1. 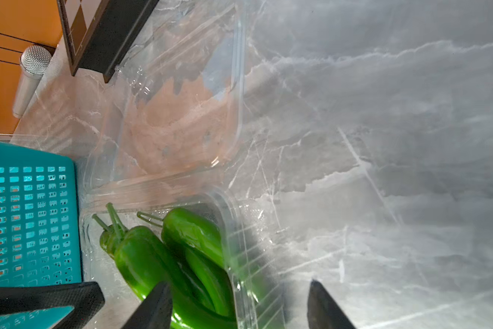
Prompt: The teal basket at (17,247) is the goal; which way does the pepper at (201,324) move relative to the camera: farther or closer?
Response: Farther

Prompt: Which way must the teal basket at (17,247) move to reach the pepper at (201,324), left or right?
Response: Right

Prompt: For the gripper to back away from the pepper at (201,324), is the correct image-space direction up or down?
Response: Up

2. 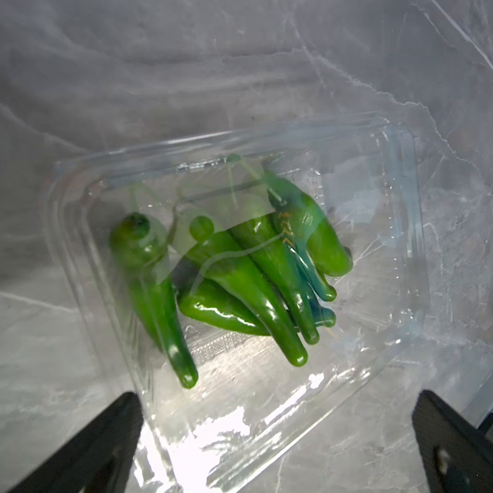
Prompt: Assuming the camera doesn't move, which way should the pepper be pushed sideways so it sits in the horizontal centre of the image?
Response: Right

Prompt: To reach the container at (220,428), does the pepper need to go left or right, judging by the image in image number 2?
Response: Right

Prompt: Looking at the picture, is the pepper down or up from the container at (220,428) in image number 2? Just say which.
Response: Up

